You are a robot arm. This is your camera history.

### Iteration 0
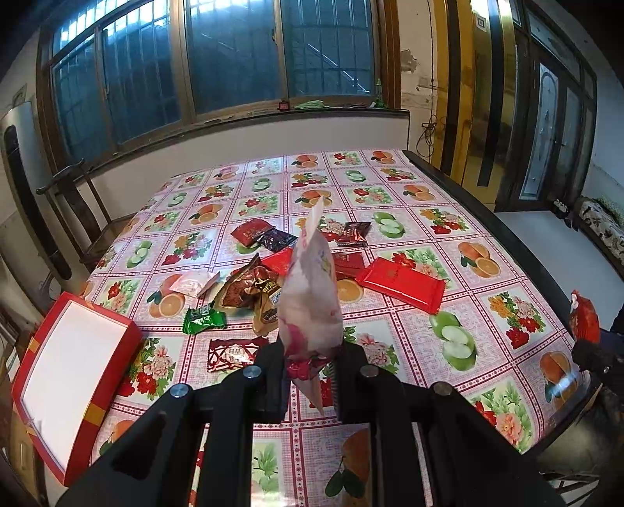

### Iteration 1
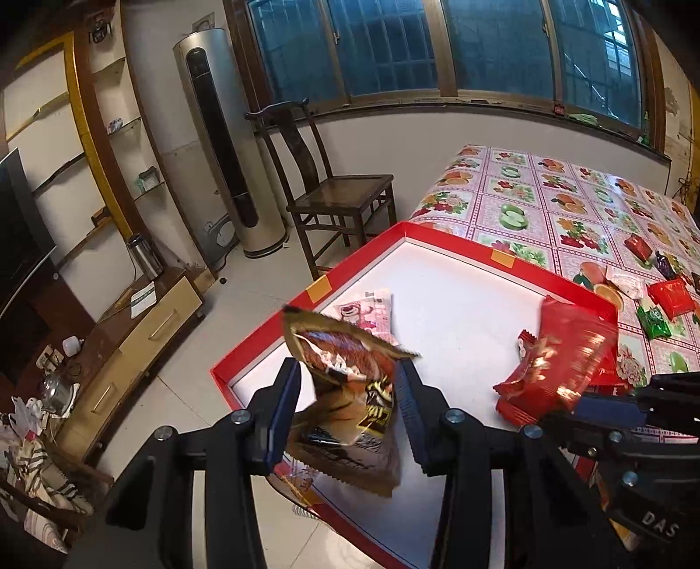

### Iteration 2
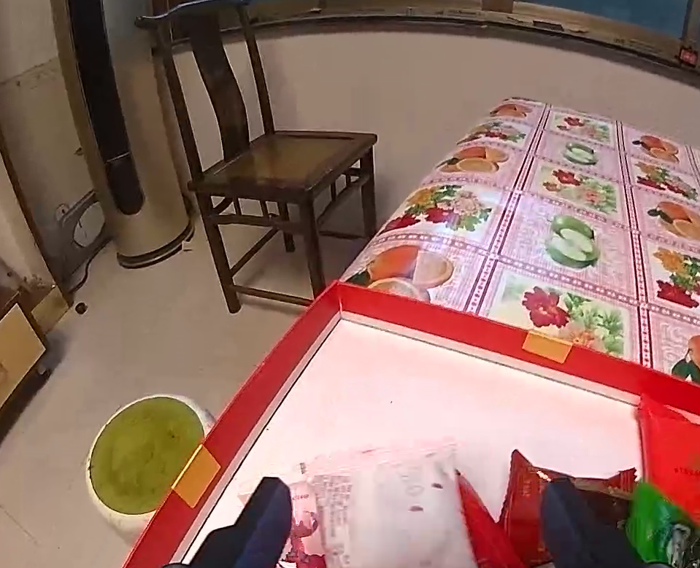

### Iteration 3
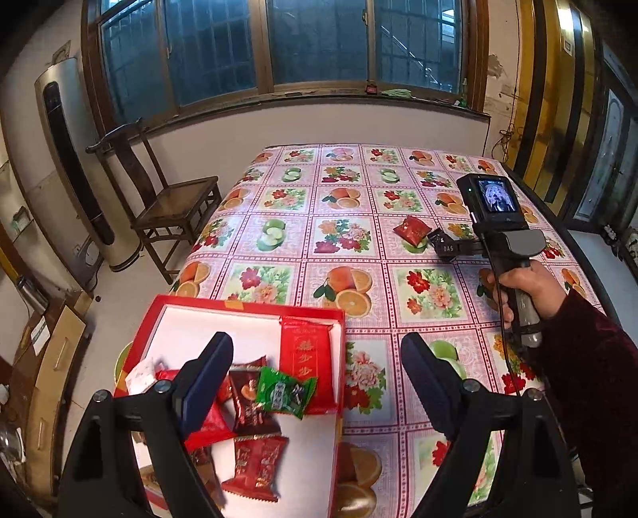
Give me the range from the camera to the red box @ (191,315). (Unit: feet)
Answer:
1.0 feet
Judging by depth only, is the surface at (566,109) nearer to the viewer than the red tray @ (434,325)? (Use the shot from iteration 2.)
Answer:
no
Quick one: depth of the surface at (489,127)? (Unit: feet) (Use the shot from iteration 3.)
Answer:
3.7 feet
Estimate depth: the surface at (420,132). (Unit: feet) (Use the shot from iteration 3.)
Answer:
4.0 feet
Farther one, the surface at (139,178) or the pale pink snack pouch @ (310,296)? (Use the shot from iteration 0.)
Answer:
the surface at (139,178)
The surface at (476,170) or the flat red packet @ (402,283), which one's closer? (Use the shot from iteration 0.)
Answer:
the flat red packet @ (402,283)
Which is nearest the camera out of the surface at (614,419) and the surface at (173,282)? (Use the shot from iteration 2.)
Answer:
the surface at (614,419)
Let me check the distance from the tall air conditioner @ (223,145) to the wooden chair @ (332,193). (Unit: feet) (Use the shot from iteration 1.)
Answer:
2.7 feet
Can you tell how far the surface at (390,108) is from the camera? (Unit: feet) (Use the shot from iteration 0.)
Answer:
4.0 feet
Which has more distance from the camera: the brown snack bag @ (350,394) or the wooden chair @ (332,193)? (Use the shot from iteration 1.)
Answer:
the wooden chair
